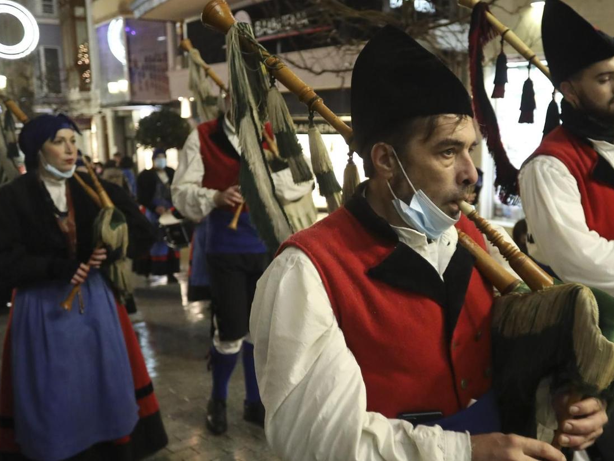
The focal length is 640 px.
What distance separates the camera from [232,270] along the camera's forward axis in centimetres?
442

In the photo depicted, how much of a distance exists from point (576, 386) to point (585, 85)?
1.45 m

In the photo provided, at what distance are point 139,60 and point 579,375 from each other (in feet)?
74.4

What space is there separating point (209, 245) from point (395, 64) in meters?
3.16

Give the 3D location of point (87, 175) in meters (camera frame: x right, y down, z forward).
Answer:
(-1.17, -0.29, 3.67)

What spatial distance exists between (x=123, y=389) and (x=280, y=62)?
7.18ft

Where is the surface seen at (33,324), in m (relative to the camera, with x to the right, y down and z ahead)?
(-1.32, 0.46, 3.28)

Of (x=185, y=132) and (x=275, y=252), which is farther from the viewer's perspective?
(x=185, y=132)

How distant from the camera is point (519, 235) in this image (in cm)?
522

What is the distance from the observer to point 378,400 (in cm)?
136

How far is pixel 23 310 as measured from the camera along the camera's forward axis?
331 centimetres

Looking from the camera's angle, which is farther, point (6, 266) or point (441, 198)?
point (6, 266)

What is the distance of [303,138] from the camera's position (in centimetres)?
233

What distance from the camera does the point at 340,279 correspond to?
1347 millimetres

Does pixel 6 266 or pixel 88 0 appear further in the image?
pixel 88 0

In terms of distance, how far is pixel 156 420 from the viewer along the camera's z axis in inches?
147

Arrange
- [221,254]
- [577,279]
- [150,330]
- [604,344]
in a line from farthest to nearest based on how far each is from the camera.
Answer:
[150,330] > [221,254] > [577,279] > [604,344]

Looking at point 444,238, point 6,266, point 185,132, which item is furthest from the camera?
point 185,132

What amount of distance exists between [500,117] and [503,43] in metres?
8.79

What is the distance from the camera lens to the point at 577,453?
7.38ft

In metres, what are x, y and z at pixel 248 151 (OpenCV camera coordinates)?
(-0.16, -0.22, 1.84)

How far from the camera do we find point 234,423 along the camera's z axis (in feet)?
14.6

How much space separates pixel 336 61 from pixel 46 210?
10.9 metres
